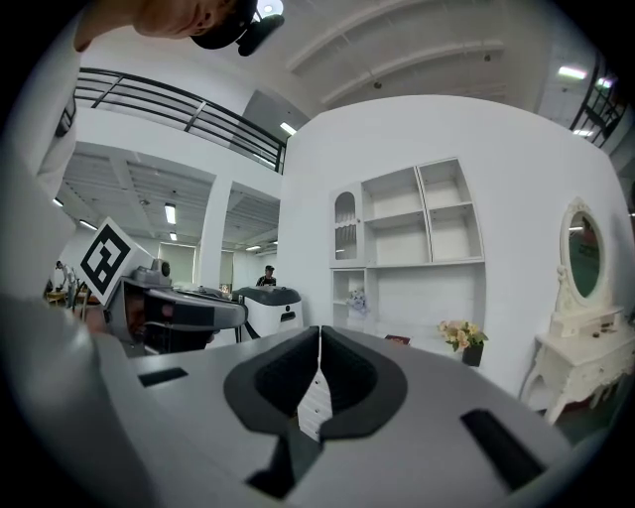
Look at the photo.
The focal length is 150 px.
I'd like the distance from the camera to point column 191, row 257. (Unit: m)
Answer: Depth: 5.13 m.
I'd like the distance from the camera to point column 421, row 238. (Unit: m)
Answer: Depth: 0.97 m.
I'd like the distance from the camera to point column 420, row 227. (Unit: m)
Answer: Depth: 0.98 m.
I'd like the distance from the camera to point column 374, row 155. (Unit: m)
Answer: Depth: 1.24 m.
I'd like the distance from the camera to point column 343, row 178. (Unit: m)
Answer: Depth: 1.46 m.
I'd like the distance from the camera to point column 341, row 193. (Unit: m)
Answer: Depth: 1.16 m.
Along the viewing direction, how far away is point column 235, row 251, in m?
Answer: 6.14 m or so.
